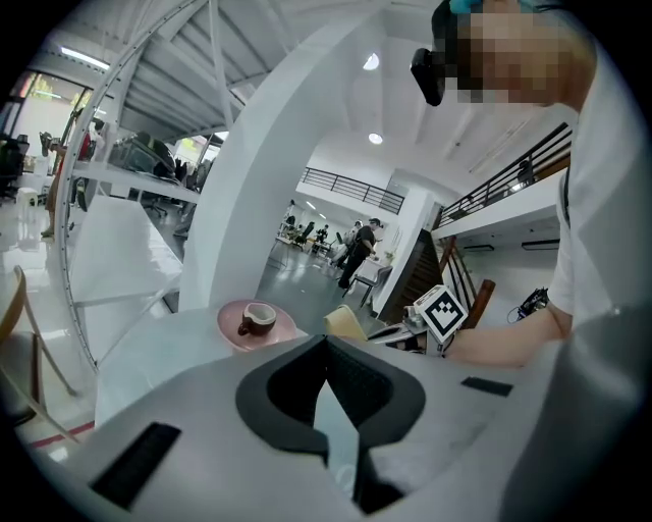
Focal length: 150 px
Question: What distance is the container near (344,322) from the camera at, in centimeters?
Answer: 27.5 cm

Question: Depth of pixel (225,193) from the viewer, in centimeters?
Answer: 39.7 cm

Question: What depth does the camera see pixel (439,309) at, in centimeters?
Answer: 19.8 cm

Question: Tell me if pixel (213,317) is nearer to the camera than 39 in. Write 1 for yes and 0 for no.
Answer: 1

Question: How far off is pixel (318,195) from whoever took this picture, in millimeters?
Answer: 6159 mm

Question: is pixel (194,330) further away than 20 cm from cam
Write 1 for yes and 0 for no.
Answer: 1

